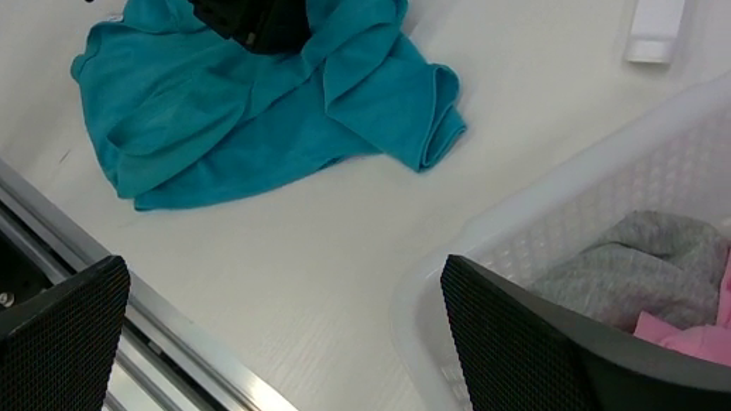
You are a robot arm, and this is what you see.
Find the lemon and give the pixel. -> There isn't a lemon in this view.
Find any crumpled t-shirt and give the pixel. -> (254, 122)
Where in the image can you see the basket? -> (565, 181)
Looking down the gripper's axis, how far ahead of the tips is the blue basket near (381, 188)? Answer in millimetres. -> I'd need a view that shows the blue basket, and this one doesn't.
